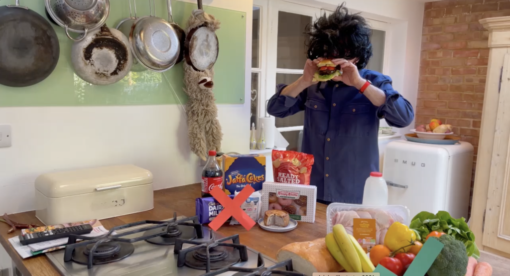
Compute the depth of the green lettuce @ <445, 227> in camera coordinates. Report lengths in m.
1.583 m
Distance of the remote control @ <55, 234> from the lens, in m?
1.636 m
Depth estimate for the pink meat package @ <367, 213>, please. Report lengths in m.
1.613 m
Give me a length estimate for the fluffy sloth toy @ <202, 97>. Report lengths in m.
0.623 m
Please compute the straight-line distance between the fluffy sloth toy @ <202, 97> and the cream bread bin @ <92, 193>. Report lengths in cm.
66.4 cm
